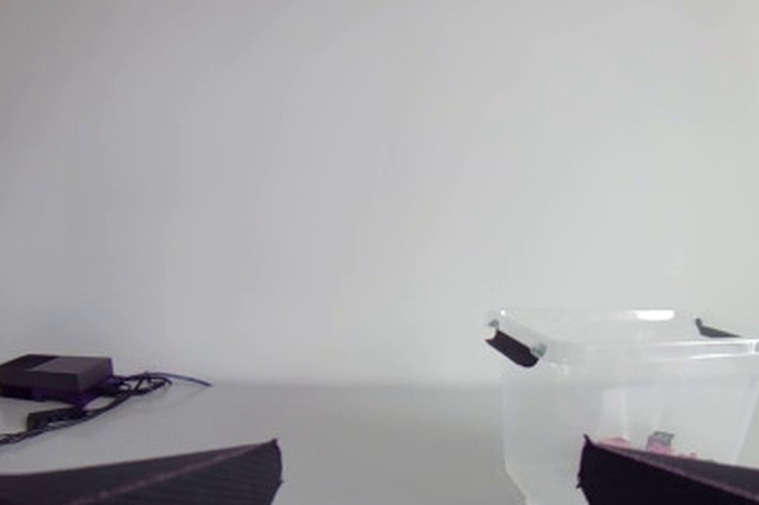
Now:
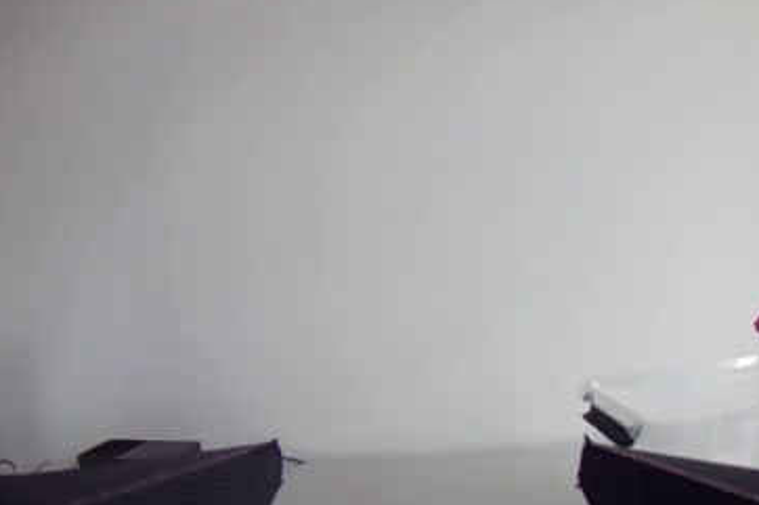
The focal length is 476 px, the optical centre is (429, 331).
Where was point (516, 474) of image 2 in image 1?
[419, 408]
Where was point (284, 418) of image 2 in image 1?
[194, 336]
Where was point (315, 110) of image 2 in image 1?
[263, 32]
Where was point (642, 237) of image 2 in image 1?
[571, 190]
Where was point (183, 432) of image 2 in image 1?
[96, 348]
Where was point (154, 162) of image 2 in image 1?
[99, 72]
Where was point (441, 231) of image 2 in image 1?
[369, 160]
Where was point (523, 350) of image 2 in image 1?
[438, 287]
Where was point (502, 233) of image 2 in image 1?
[429, 168]
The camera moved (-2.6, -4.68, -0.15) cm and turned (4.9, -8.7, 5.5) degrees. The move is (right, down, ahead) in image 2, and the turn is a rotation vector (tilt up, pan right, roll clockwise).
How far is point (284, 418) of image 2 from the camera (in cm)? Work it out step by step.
Match in image 1: (194, 336)
Lens distortion: too large to triangulate
Depth by eye ≈ 83.4 cm
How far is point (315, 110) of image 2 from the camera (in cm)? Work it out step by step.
Match in image 1: (263, 32)
Lens distortion: too large to triangulate
Depth by eye ≈ 76.4 cm
